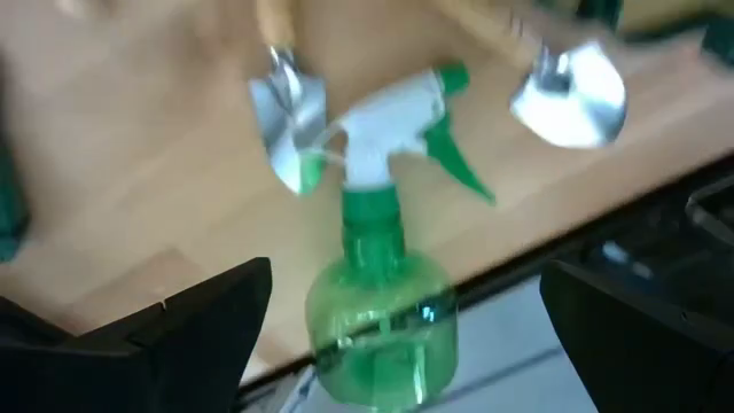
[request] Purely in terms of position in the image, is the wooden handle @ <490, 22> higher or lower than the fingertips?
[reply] higher
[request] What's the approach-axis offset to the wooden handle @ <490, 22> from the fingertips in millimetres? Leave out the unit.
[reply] 94
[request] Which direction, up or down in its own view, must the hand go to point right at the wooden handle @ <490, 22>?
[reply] up
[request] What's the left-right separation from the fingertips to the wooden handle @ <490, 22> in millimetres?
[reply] right 45
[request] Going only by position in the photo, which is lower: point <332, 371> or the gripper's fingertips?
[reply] point <332, 371>
